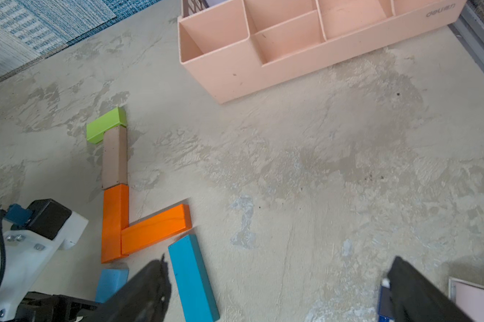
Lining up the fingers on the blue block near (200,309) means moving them 8.2 centimeters left and 17.1 centimeters down.
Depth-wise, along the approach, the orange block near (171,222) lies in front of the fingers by 16.3 centimeters.
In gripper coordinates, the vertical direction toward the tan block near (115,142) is down.
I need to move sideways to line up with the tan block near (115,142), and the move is 24.7 centimeters left.
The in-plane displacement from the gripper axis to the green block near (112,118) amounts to 26.3 centimeters left and 5.4 centimeters down.
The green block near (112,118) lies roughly 40.0 centimeters from the fingertips.
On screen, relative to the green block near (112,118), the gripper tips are lower.
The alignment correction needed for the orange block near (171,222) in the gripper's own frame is 13.2 centimeters left and 12.8 centimeters down.
